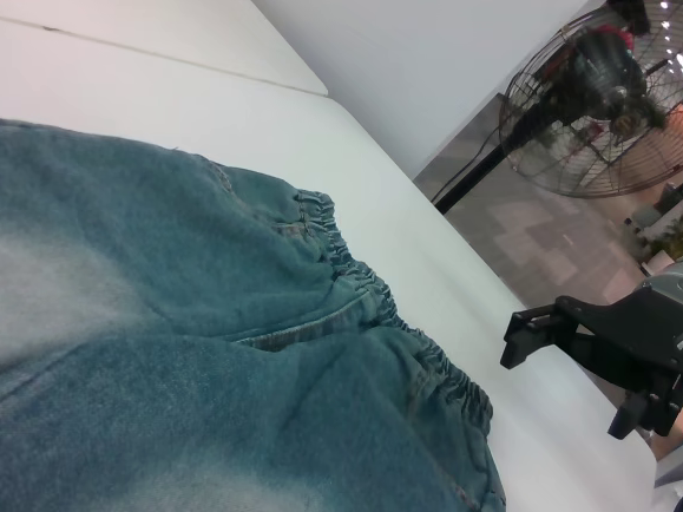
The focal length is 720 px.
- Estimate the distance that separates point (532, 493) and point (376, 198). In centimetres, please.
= 35.2
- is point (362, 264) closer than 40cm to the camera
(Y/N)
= N.
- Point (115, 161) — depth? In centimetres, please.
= 43.0
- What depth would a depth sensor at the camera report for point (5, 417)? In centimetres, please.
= 23.8
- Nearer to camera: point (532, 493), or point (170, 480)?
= point (170, 480)
